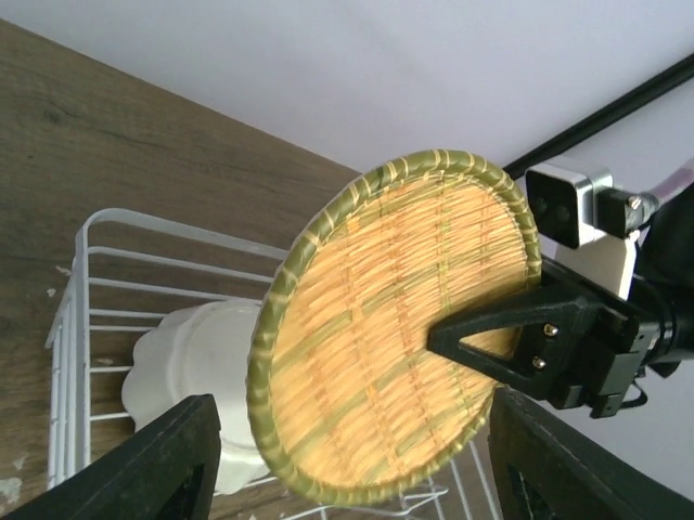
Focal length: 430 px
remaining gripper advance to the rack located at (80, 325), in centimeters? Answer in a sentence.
The forward offset of the rack located at (80, 325) from the gripper's fingertips along the gripper's axis is 8.7 centimeters.
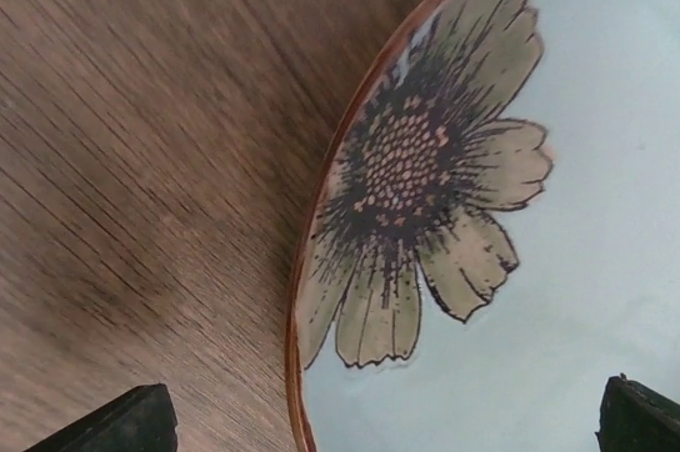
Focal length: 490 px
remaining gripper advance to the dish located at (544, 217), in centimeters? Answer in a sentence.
The forward offset of the dish located at (544, 217) from the gripper's fingertips along the gripper's axis is 6.3 centimeters.
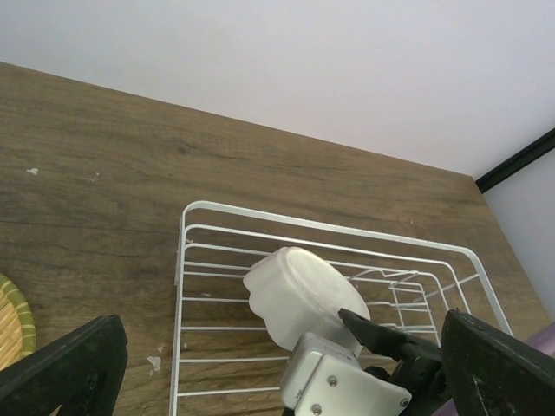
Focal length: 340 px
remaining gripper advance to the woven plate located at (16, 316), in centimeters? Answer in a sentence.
The forward offset of the woven plate located at (16, 316) from the gripper's fingertips along the gripper's axis is 14.6 centimeters.
